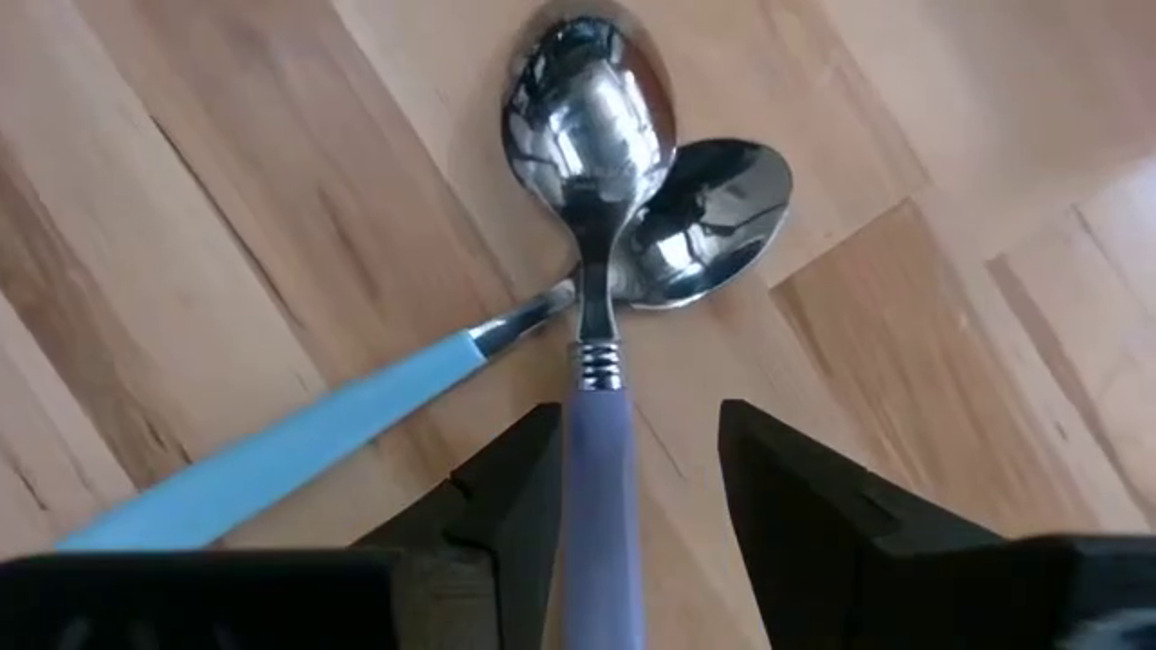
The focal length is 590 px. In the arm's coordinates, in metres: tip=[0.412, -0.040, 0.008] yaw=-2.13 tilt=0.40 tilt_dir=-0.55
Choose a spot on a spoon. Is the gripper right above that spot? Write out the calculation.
Spoon: pixel (692, 241)
Where the gripper would land: (642, 420)
Error right in the image ≈ 0.010 m
Error up in the image ≈ 0.036 m
Image right, in the arm's axes = (cos(yaw), sin(yaw)) = (cos(-2.13), sin(-2.13)) = (-0.531, -0.848)
Image up, in the arm's axes = (-sin(yaw), cos(yaw)) = (0.848, -0.531)
Move = error right × image right + error up × image up = 0.010 × (-0.531, -0.848) + 0.036 × (0.848, -0.531) = (0.025, -0.028) m
Target = tip + move = (0.412, -0.040) + (0.025, -0.028) = (0.437, -0.068) m
Distance to move = √(0.025² + (-0.028)²) = 0.038 m
Lined up (within 0.02 m)? 0.038 ≥ 0.02, so no
